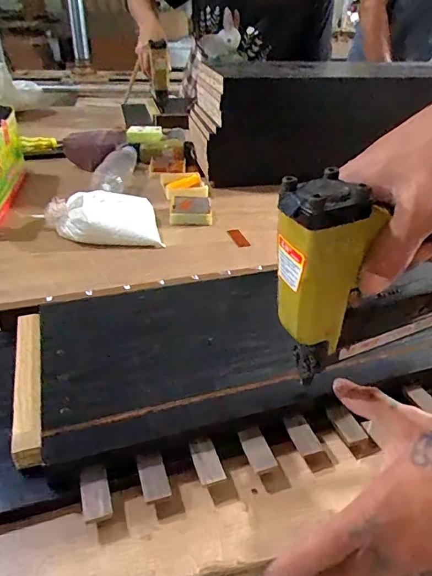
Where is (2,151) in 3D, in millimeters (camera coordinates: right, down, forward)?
(-301, -193, 607)

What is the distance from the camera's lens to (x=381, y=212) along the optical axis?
24.7 centimetres

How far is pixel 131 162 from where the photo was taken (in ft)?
2.57

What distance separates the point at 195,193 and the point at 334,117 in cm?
26.3

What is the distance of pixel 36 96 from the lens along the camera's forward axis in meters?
1.06

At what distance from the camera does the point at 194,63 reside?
127.9 centimetres

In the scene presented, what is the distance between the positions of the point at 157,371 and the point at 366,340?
0.516ft

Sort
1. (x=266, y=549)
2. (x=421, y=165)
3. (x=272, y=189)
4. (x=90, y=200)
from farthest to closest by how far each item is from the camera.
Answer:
1. (x=272, y=189)
2. (x=90, y=200)
3. (x=266, y=549)
4. (x=421, y=165)

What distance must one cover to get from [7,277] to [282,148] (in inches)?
18.78

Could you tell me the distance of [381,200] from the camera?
0.25m

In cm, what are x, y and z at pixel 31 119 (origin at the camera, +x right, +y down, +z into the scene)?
(-43.5, -39.7, 101.3)

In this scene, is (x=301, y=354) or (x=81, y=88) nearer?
(x=301, y=354)

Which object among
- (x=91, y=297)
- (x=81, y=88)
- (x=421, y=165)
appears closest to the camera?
(x=421, y=165)

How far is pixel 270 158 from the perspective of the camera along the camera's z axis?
0.73 m

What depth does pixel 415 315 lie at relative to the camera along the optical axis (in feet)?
1.02

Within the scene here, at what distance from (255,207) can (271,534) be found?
0.52m

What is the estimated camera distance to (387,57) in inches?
61.57

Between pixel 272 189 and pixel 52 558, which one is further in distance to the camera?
pixel 272 189

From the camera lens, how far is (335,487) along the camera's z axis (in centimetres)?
29.6

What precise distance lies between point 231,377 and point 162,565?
13.2 centimetres

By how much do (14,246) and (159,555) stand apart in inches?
16.94

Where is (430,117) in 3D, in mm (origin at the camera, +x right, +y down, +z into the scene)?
(123, -98, 248)

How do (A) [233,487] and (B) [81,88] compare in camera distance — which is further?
(B) [81,88]
